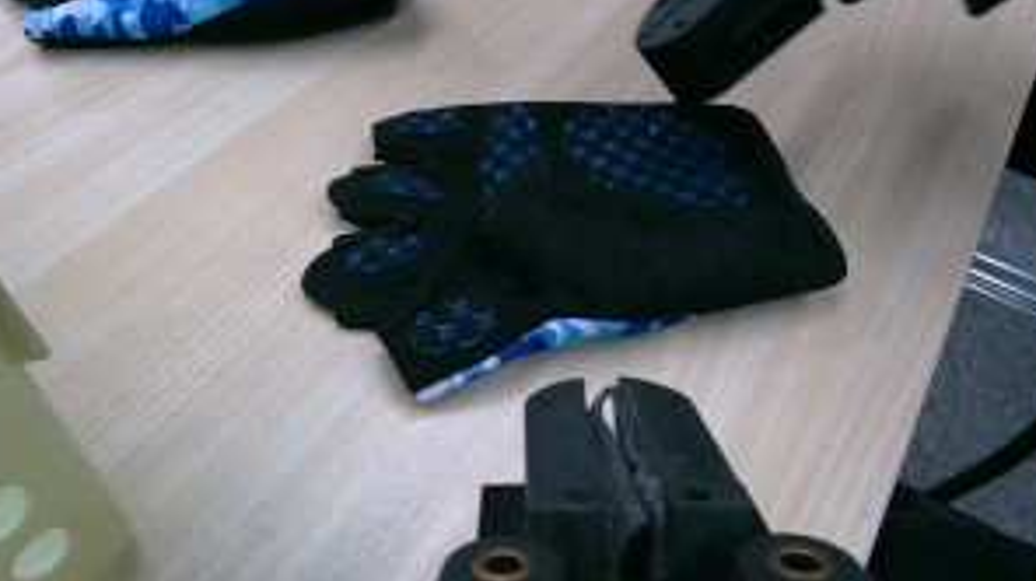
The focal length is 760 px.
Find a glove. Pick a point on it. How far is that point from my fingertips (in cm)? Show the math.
Where the fingertips would meet: pixel (607, 439), depth ≈ 11.4 cm
Glove: pixel (572, 222), depth ≈ 18.2 cm
Forward = object depth − fingertip depth = 18.2 − 11.4 = 6.8 cm
Right of the fingertips ≈ -0.3 cm
Down from the fingertips ≈ -4.7 cm
Distance = √(forward² + right² + down²) = √(6.8² + (-0.3)² + (-4.7)²) = 8.3 cm
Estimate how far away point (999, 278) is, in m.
1.246
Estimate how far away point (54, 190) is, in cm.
18.9
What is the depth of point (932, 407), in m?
1.080
